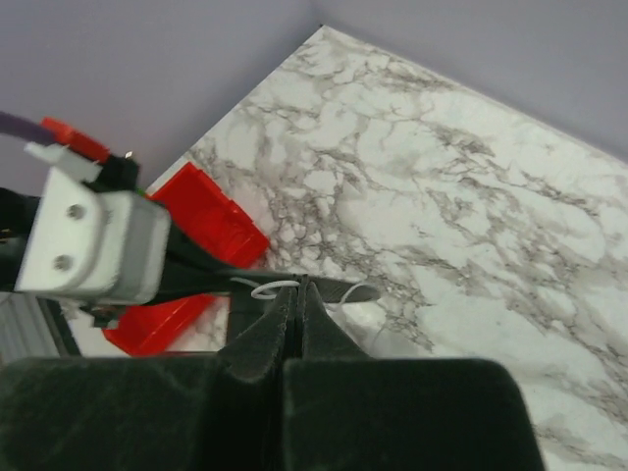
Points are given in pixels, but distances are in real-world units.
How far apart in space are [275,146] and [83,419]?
2.122ft

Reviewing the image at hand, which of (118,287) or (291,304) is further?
(118,287)

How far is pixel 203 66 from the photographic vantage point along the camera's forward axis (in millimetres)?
679

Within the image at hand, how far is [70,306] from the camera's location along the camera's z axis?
0.648 metres

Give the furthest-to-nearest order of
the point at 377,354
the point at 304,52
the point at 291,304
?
the point at 304,52
the point at 377,354
the point at 291,304

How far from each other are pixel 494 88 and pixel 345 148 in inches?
9.09

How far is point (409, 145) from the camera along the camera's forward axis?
571 mm

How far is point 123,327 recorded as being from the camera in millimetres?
539

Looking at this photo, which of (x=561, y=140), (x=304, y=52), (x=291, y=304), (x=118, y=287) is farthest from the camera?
(x=304, y=52)

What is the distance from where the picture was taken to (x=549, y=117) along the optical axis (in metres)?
0.513

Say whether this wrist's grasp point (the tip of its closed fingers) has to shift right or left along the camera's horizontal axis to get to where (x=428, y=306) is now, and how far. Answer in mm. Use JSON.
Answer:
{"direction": "right", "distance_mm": 142}

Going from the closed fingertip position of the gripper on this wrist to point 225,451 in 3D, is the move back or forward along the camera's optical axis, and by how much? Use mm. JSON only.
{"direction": "back", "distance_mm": 105}

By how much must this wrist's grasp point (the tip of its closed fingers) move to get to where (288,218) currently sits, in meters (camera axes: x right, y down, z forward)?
(-0.036, -0.049, 0.434)

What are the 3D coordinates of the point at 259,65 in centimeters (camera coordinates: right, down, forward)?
(-11.1, -33.6, 74.8)

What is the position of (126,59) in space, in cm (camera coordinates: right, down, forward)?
(-29.6, -27.7, 59.2)

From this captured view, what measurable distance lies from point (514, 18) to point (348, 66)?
11.65 inches

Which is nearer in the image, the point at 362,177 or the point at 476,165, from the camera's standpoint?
the point at 476,165

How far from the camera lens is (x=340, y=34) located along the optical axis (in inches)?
28.44

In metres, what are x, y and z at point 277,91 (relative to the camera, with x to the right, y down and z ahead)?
(-0.073, -0.269, 0.708)

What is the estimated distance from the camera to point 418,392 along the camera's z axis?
32 millimetres

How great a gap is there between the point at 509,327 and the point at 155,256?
40.5cm

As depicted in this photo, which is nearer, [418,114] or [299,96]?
[418,114]

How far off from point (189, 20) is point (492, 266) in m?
0.591

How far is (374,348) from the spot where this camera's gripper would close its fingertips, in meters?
0.346

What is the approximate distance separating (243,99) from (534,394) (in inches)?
25.64

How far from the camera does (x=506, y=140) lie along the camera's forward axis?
20.75 inches

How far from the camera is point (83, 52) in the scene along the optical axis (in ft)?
1.813
